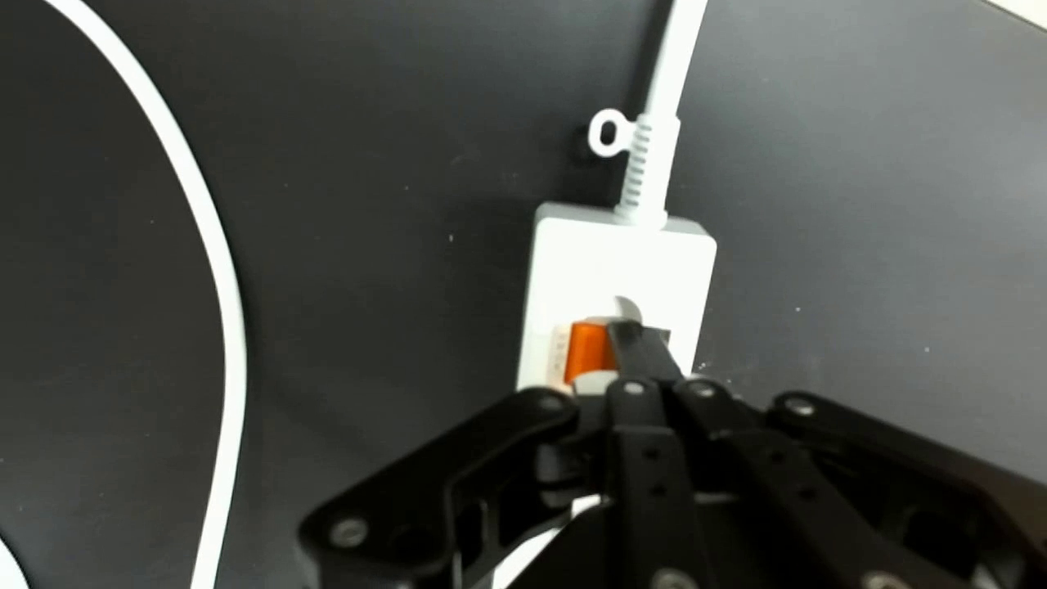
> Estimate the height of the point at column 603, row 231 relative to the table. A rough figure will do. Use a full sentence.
Relative to the table, the height of the point at column 603, row 231 is 4cm.
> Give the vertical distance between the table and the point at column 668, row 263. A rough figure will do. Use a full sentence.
Relative to the table, the height of the point at column 668, row 263 is 4cm.
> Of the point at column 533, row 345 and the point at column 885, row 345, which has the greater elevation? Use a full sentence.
The one that's higher is the point at column 533, row 345.
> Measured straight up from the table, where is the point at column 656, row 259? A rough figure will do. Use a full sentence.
Measured up from the table, the point at column 656, row 259 is at 4cm.
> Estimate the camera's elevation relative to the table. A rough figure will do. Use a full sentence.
The camera is 20cm above the table.
